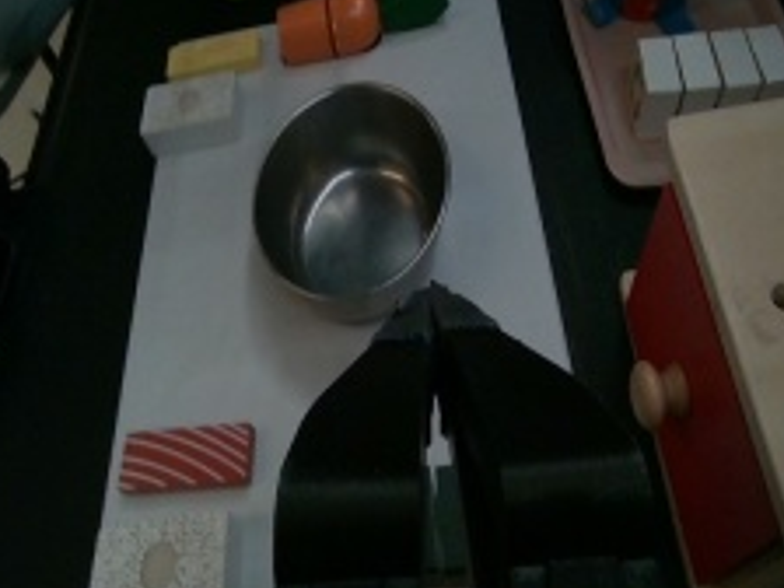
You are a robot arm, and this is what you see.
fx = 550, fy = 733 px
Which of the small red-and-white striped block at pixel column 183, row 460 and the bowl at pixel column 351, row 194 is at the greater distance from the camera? The bowl lies farther out.
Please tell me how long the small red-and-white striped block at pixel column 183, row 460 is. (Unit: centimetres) That's around 7.5 centimetres.
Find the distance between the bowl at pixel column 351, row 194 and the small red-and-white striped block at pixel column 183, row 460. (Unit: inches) They're about 6.3 inches apart.
